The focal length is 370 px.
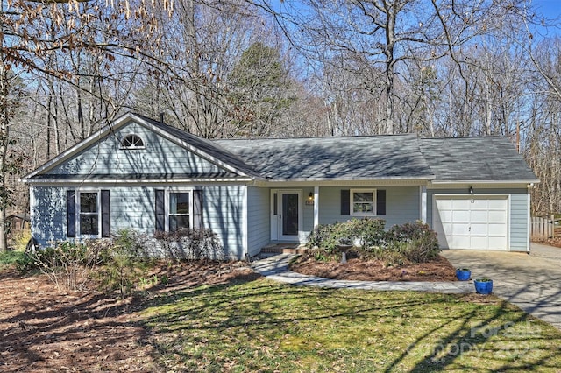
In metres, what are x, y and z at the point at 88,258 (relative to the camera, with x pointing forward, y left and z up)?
(9.09, 4.75, -1.80)

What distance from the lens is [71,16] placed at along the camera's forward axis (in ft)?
15.0

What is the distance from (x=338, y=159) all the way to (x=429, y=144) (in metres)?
5.23

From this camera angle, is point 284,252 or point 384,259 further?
point 284,252

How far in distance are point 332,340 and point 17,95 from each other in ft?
45.2

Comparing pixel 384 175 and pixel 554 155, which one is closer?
pixel 384 175

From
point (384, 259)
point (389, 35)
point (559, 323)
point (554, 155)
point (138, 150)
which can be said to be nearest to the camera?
point (559, 323)

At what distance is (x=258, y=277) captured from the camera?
934 cm

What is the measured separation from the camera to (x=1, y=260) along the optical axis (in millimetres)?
11438

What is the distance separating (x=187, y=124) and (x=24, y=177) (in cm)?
1095

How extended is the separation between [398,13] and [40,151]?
1023 inches

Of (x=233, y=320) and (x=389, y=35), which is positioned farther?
(x=389, y=35)

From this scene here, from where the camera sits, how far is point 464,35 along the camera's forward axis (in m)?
8.54

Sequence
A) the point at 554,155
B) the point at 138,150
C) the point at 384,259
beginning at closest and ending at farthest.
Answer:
the point at 384,259 → the point at 138,150 → the point at 554,155

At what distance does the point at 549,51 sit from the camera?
61.7 ft

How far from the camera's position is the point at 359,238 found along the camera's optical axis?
11.2 m

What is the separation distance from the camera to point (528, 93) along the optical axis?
9.42 metres

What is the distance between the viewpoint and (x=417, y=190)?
13.1 metres

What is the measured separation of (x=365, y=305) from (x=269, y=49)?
54.2ft

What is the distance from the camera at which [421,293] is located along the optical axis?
765 cm

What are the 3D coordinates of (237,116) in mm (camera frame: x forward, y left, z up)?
(6211, 736, 1181)

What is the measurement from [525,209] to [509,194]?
724 mm

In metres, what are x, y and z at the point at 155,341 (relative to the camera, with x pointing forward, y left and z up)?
(5.27, 1.80, -2.23)
